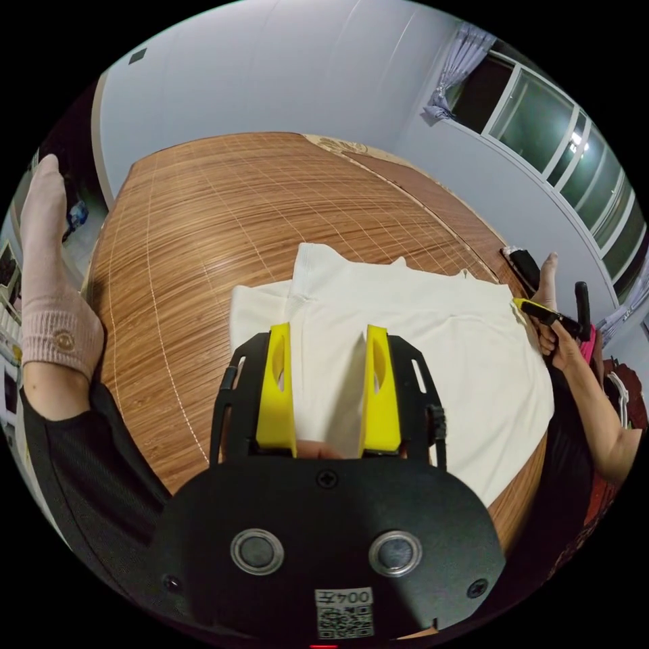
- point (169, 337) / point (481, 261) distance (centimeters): 72
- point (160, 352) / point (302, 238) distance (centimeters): 24
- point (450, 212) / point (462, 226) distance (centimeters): 10
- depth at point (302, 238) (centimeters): 26
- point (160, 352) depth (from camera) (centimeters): 14
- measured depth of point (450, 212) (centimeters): 60
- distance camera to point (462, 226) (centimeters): 56
